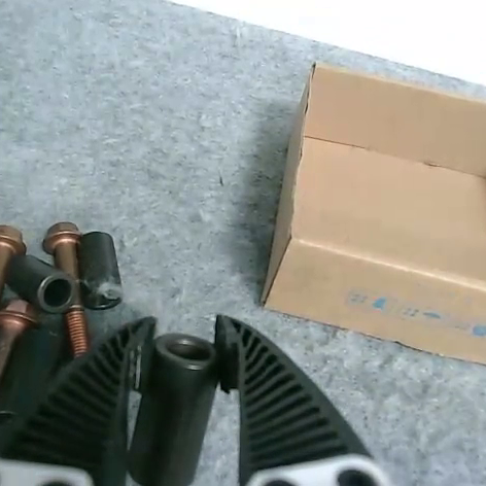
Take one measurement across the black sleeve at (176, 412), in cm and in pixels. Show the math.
Actual size ≈ 1.8 cm
Edge pixels: (140, 403), (207, 420)
Apparent size = √((207 - 140)² + (420 - 403)²) = 69 px
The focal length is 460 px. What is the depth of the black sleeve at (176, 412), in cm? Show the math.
Depth = focal length × actual size / apparent size = 460 × 1.8 / 69 = 12.0 cm
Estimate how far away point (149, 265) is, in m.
0.239
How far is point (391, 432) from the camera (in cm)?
19.8
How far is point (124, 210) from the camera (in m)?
0.261
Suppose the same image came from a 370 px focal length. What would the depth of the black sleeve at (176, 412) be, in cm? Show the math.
Depth = focal length × actual size / apparent size = 370 × 1.8 / 69 = 9.7 cm
